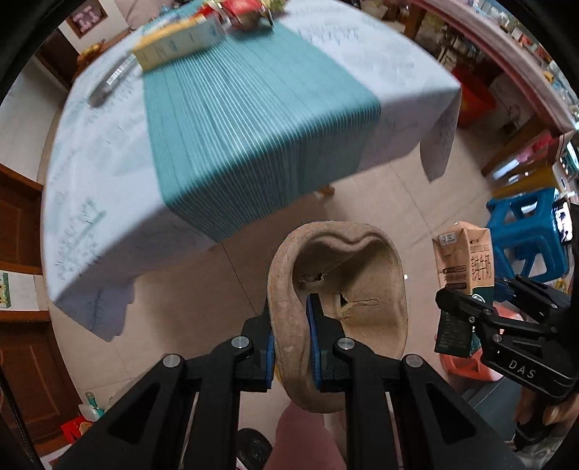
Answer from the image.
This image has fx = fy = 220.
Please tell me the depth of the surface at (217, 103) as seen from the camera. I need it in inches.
7.2 in
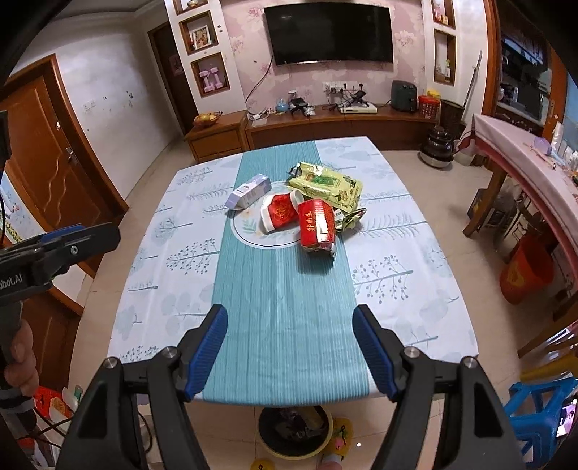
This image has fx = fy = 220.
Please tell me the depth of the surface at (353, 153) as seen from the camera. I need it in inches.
21.8 in
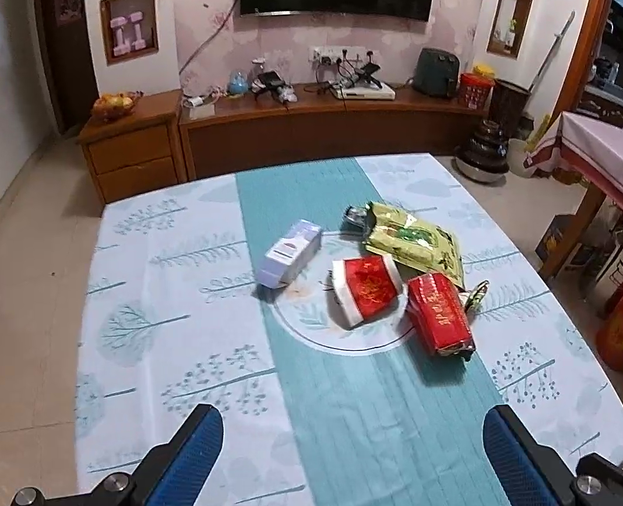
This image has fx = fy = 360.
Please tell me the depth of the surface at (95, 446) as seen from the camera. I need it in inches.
11.2 in
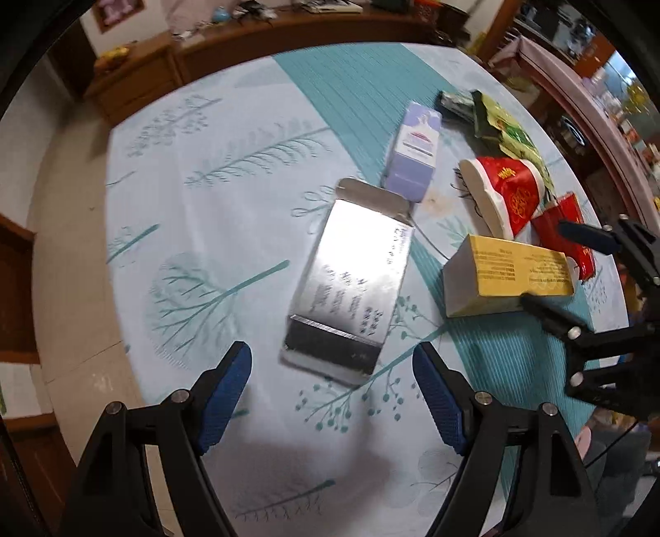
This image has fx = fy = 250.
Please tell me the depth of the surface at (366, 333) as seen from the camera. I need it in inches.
6.3 in
